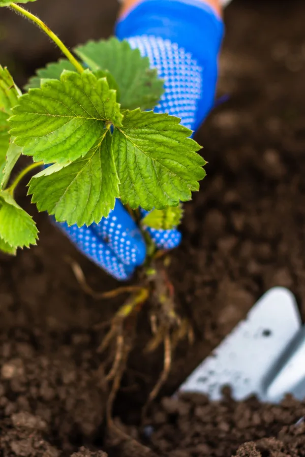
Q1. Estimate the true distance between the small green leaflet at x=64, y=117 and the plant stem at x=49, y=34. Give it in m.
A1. ~0.043 metres.

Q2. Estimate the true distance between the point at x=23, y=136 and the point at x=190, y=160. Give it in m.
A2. ~0.091 metres.

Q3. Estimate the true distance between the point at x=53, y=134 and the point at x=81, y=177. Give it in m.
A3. ~0.031 metres.

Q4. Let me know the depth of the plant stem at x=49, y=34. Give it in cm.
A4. ~33.2 centimetres.

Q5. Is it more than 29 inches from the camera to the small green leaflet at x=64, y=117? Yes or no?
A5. No.

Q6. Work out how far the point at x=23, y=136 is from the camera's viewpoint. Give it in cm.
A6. ~33.8 centimetres.

